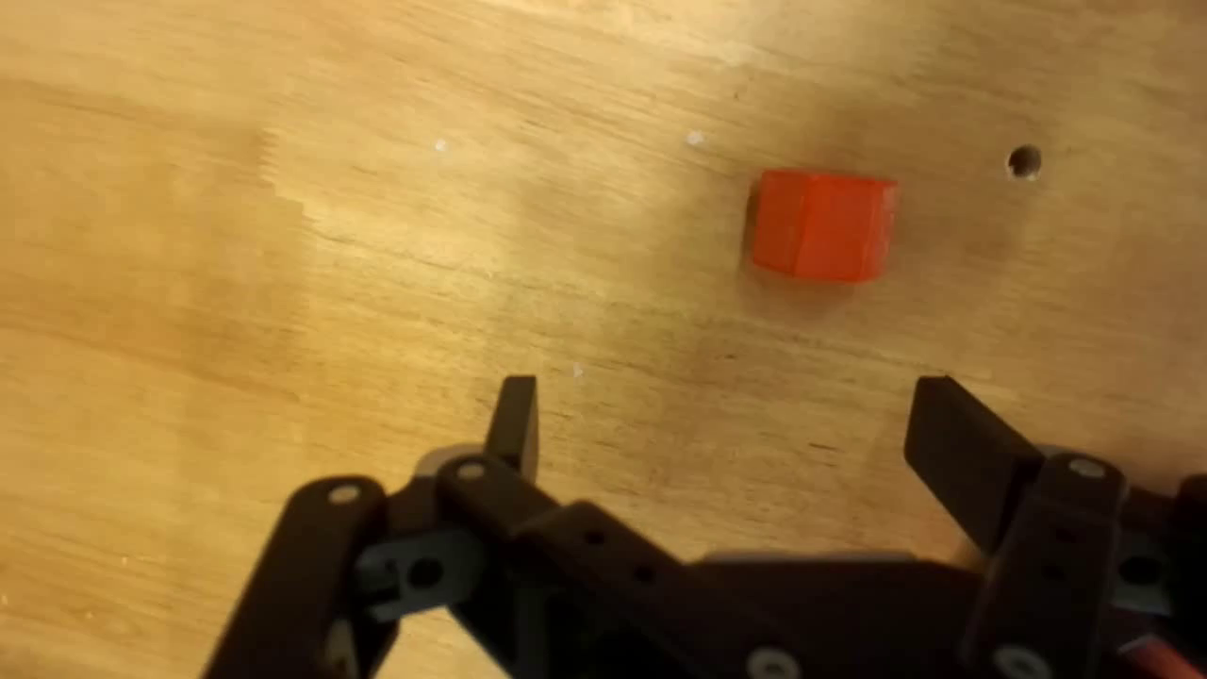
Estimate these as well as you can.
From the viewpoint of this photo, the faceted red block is 0.192m away.
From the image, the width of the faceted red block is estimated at 0.040m.
